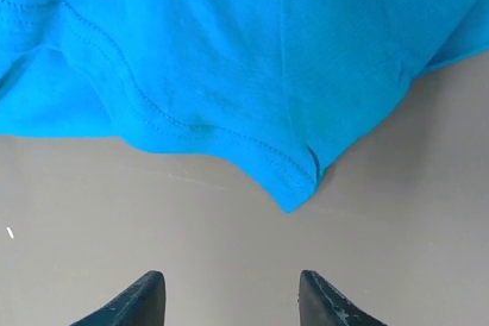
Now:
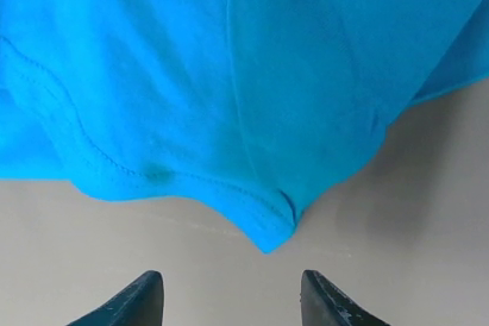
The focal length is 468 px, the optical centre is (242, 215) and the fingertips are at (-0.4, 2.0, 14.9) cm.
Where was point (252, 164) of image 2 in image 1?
[289, 115]
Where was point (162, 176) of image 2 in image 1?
[203, 129]
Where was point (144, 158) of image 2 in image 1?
[191, 108]
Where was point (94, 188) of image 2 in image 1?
[140, 139]
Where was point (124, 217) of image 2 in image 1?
[151, 179]
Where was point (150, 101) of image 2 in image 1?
[203, 54]
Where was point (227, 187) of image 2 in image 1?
[259, 144]
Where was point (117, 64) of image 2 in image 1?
[175, 20]
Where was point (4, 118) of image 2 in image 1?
[54, 78]
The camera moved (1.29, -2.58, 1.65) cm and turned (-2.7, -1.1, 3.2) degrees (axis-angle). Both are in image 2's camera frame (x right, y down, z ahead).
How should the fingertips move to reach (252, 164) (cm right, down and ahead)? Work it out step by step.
Same point in image 1: (289, 115)
Lens distortion: small
With the camera's turn undone = (289, 115) rotated by (2.7, 1.1, -3.2) degrees = (292, 89)
Disparity in y = 89 - 164 = -75 px
Pixels from centre = 89 - 215 = -126 px
Depth = (focal length * move down - pixels from centre * move ahead) / disparity = (468 * (-2.58) - (-126) * 1.65) / (-75) = (-1207.44 - (-207.9)) / (-75) = -999.54 / (-75) = 13.3 cm
Right of the camera = (x - centre x) * depth / focal length = (252 - 242) * 13.3 / 468 = 0.3 cm
Down from the camera = (y - centre y) * depth / focal length = (164 - 215) * 13.3 / 468 = -1.4 cm
From the fingertips = (right, down, depth) - fingertips = (0.3, -1.4, 13.3) - (-0.4, 2.0, 14.9) = (0.7, -3.4, -1.6) cm
Would closing now pinch that exact spot? no
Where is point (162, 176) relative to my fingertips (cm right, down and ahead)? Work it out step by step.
Same point in image 1: (203, 129)
Lens distortion: small
With the camera's turn undone = (203, 129) rotated by (2.7, 1.1, -3.2) degrees = (206, 108)
Disparity in y = 108 - 176 = -68 px
Pixels from centre = 108 - 215 = -107 px
Depth = (focal length * move down - pixels from centre * move ahead) / disparity = (468 * (-2.58) - (-107) * 1.65) / (-68) = (-1207.44 - (-176.55)) / (-68) = -1030.89 / (-68) = 15.2 cm
Right of the camera = (x - centre x) * depth / focal length = (162 - 242) * 15.2 / 468 = -2.6 cm
Down from the camera = (y - centre y) * depth / focal length = (176 - 215) * 15.2 / 468 = -1.3 cm
From the fingertips = (right, down, depth) - fingertips = (-2.6, -1.3, 15.2) - (-0.4, 2.0, 14.9) = (-2.2, -3.3, 0.3) cm
Would closing now pinch that exact spot? no
